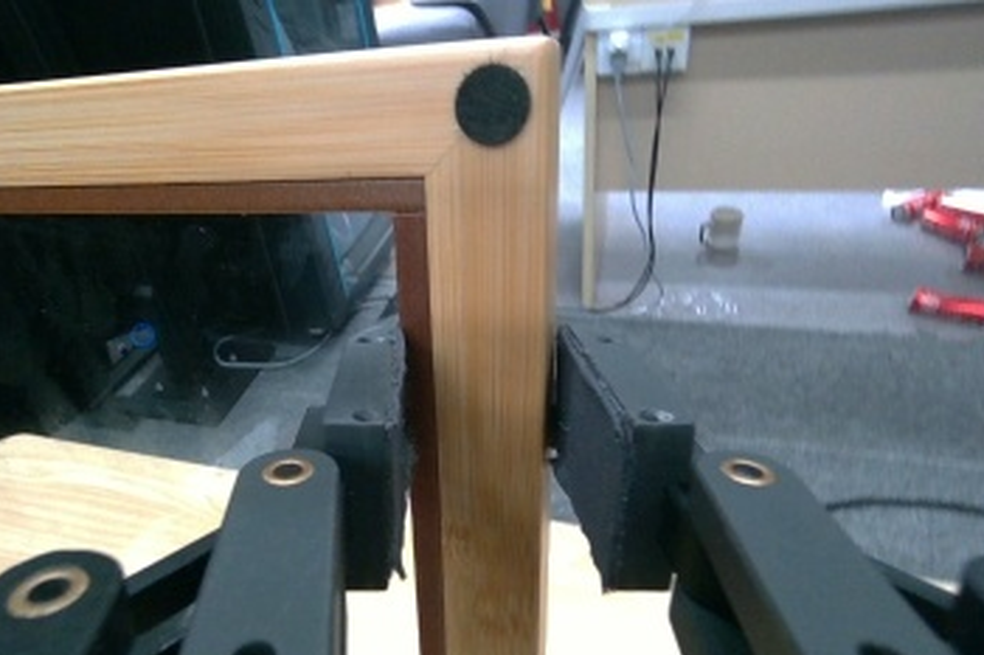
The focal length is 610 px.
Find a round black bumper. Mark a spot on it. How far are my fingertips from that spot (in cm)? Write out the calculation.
Where the fingertips would meet: pixel (480, 372), depth ≈ 11.2 cm
Round black bumper: pixel (490, 105), depth ≈ 7.7 cm
Ahead = object depth − fingertip depth = 7.7 − 11.2 = -3.5 cm
Right of the fingertips ≈ -0.1 cm
Down from the fingertips ≈ -3.6 cm
Straight-line distance = √(ahead² + right² + down²) = √((-3.5)² + (-0.1)² + (-3.6)²) = 5.0 cm
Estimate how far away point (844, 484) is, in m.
1.085
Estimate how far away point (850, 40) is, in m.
1.099
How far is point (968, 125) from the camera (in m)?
1.143
